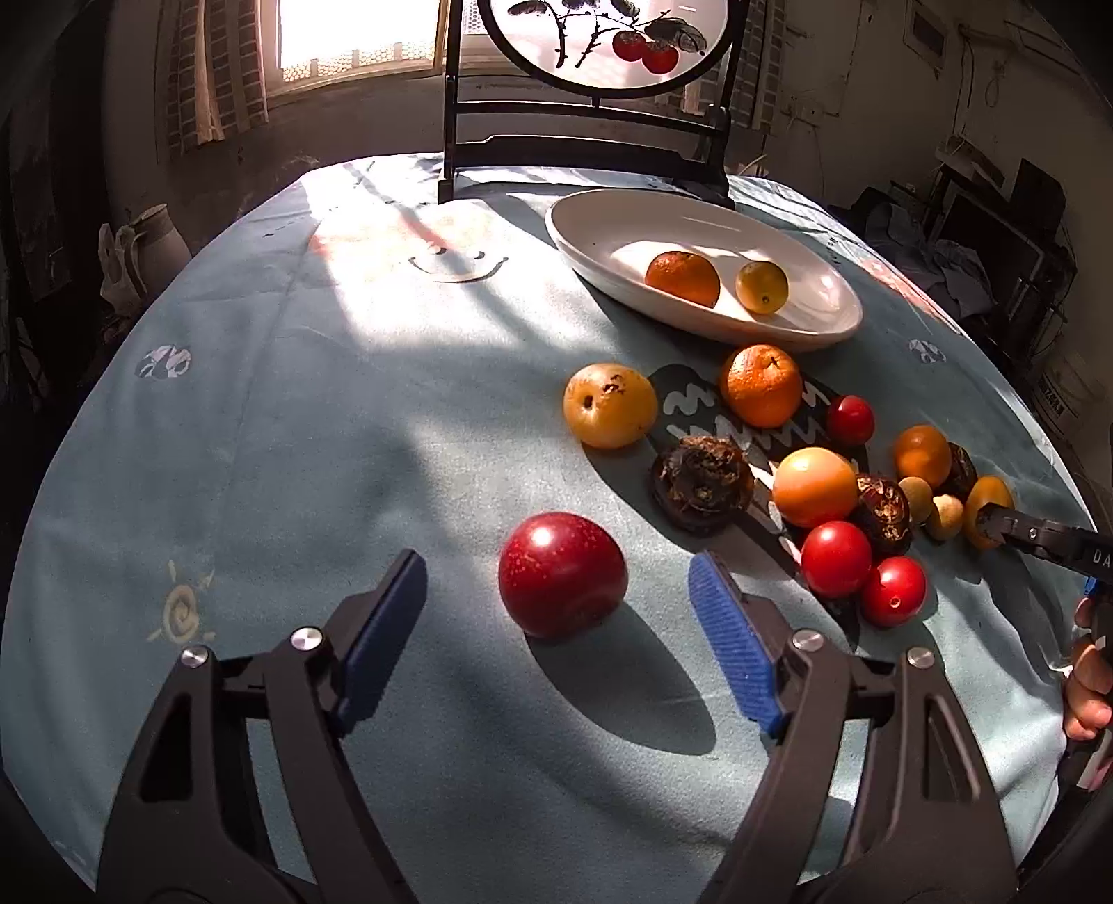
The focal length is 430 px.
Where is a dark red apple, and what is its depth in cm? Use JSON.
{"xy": [562, 585], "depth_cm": 11.2}
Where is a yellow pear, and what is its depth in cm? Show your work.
Location: (609, 405)
Endpoints: (562, 408), (657, 404)
Apparent span = √((657 - 562)² + (408 - 404)²) = 95 px
Actual span ≈ 4.0 cm
Depth = focal length · actual span / apparent span = 430 · 4.0 / 95 = 18.1 cm
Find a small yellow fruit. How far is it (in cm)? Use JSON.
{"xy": [762, 287], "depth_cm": 25.3}
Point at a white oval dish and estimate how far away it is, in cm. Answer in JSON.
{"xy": [599, 216], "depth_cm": 33.9}
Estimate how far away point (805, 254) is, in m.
0.328
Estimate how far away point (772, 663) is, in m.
0.065
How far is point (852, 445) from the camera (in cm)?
19.7
